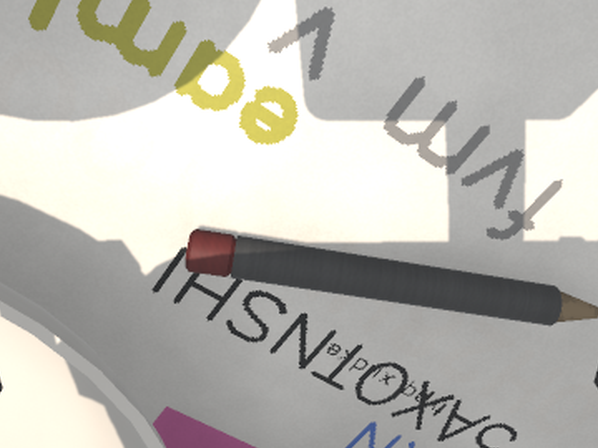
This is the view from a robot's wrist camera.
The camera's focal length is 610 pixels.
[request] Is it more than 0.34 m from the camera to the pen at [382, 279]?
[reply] no
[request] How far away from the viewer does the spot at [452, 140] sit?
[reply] ~0.136 m
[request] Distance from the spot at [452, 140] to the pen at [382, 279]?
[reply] ~0.036 m
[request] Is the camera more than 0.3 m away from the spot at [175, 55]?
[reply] no
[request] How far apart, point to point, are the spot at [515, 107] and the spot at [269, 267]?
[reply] ~0.065 m
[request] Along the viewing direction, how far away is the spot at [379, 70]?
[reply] ~0.128 m
